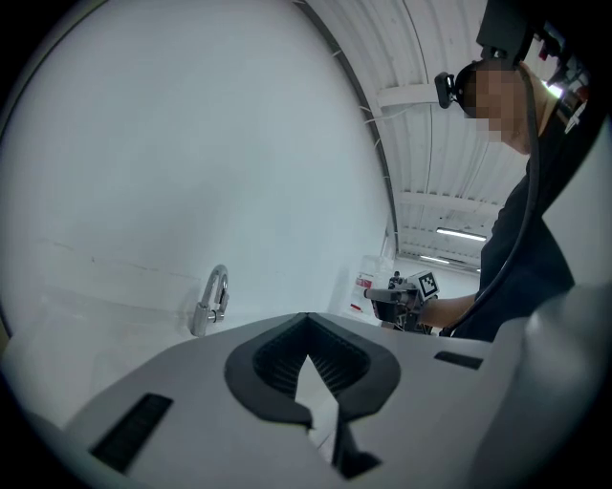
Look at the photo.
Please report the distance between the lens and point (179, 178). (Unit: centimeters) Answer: about 31.5 centimeters
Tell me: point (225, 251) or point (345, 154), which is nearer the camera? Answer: point (225, 251)
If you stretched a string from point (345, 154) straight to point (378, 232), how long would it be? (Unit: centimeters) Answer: about 162.6 centimeters
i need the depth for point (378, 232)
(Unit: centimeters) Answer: about 227.1 centimeters
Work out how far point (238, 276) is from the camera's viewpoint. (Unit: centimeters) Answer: about 52.9 centimeters
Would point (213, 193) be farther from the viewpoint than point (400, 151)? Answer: no
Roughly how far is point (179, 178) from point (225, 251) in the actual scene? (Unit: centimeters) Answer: about 27.9 centimeters
